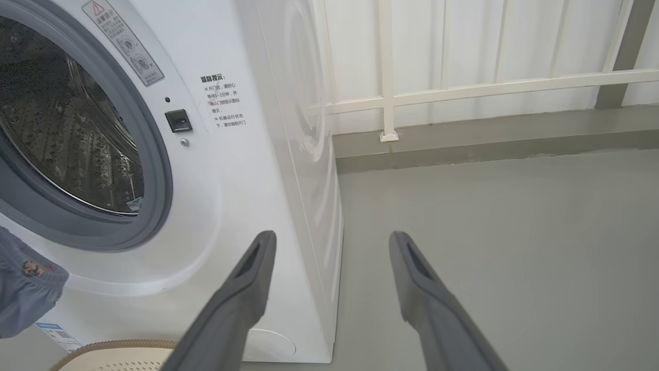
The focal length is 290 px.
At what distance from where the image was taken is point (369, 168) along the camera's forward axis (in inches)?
42.46

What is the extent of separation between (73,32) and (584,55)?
135.8 cm

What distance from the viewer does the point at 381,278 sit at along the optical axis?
2.121 ft

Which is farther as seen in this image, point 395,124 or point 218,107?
point 395,124

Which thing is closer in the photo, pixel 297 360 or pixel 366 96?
pixel 297 360

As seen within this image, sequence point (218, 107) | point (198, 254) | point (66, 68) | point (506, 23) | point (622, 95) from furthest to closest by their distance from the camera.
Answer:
1. point (622, 95)
2. point (506, 23)
3. point (66, 68)
4. point (198, 254)
5. point (218, 107)

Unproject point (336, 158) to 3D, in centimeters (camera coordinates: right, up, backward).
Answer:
(2.6, 9.6, -104.5)

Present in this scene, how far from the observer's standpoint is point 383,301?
0.592m

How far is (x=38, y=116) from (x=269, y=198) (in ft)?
1.762

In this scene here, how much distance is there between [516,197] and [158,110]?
36.15 inches

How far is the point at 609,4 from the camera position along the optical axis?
2.919 ft

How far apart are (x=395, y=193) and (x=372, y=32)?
543 mm

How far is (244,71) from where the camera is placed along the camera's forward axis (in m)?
0.236

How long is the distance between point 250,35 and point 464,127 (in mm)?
1086

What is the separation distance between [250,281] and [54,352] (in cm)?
85.8

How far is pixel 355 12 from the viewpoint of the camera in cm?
93.5

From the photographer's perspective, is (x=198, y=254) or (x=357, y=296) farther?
(x=357, y=296)

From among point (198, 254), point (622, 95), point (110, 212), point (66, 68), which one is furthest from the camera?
point (622, 95)

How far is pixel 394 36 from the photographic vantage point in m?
0.975

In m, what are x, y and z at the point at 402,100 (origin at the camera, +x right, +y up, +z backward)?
(0.262, 0.304, -1.039)

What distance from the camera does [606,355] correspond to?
1.422ft

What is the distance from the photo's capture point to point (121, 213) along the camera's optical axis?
0.450 meters

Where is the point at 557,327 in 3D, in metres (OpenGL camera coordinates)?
(0.400, -0.248, -0.489)
